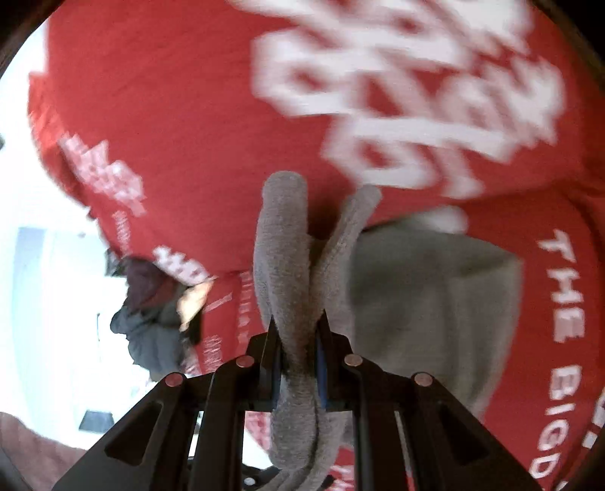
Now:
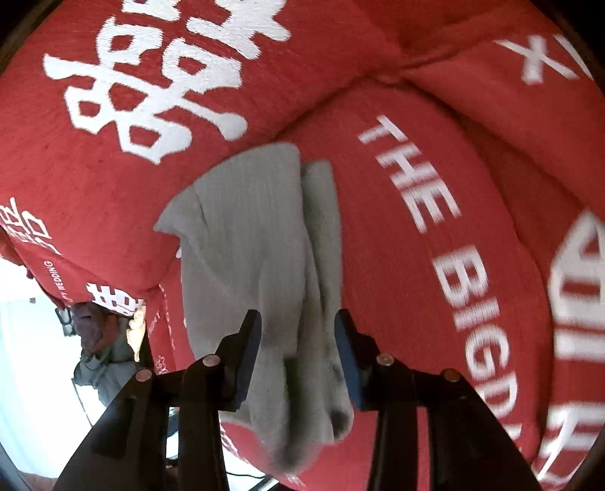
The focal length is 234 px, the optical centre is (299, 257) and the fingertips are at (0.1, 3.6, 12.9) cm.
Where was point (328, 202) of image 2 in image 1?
[513, 293]
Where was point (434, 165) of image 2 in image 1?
[581, 295]
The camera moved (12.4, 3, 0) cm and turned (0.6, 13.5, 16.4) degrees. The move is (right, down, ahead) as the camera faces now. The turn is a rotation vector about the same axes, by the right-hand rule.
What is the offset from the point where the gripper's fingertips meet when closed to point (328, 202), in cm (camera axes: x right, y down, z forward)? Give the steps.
Match in image 1: (513, 293)
Lens distortion: too large to triangulate
Depth ≈ 17.4 cm
Right of the camera = (x - centre x) × depth / focal length = (328 - 299) × 17.4 / 234 = 2.2 cm
Down from the camera = (y - centre y) × depth / focal length = (202 - 257) × 17.4 / 234 = -4.1 cm
From the fingertips = (right, down, depth) - fingertips = (2.2, -4.1, 17.4) - (0.1, 3.6, 12.9) = (2.1, -7.7, 4.5) cm
Between the fingers? no
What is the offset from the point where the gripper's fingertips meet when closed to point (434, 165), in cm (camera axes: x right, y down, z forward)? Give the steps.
Match in image 1: (581, 295)
Lens distortion: too large to triangulate
Depth ≈ 13.5 cm
Right of the camera ≈ 9.5 cm
Down from the camera ≈ -6.4 cm
From the fingertips = (right, down, depth) - fingertips = (9.5, -6.4, 13.5) - (0.1, 3.6, 12.9) = (9.4, -10.0, 0.6) cm
Between the fingers? no
